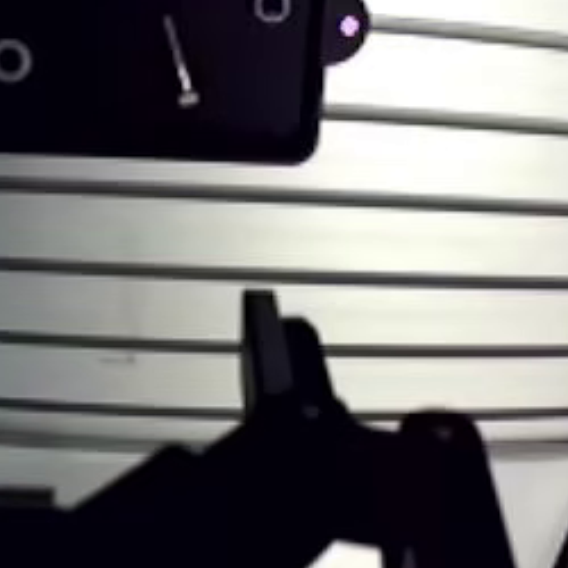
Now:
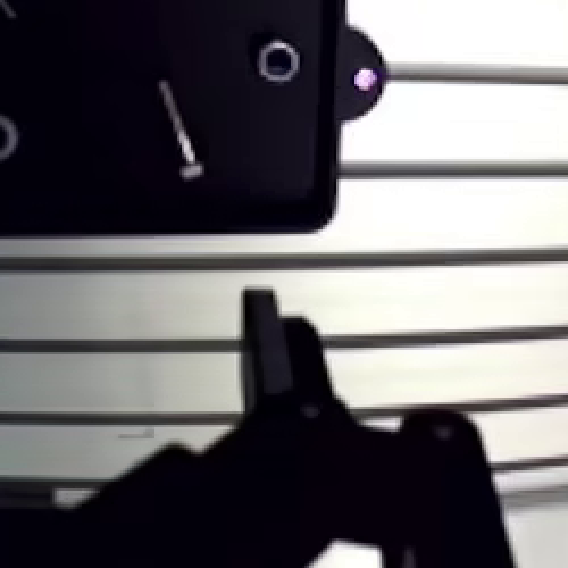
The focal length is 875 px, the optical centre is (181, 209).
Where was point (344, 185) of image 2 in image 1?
[325, 124]
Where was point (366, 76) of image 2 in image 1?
[351, 23]
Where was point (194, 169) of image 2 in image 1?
[190, 97]
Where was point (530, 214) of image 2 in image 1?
[497, 166]
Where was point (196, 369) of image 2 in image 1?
[178, 296]
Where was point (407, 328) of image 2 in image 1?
[379, 267]
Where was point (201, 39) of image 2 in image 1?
out of view
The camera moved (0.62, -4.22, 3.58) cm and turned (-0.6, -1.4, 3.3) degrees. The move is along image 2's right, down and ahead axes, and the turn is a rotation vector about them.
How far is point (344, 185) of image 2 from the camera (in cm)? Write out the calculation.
Match in image 1: (325, 124)
Lens distortion: small
Corrected for the turn = (325, 124) rotated by (0.6, 1.4, -3.3) degrees = (342, 106)
Disparity in y = 106 - 185 = -79 px
Pixels from centre = 106 - 209 = -103 px
Depth = (focal length * move down - pixels from centre * move ahead) / disparity = (875 * (-4.22) - (-103) * 3.58) / (-79) = (-3692.5 - (-368.74)) / (-79) = -3323.76 / (-79) = 42.1 cm
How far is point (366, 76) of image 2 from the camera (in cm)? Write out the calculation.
Match in image 1: (351, 23)
Lens distortion: too large to triangulate
Depth ~ 39.2 cm
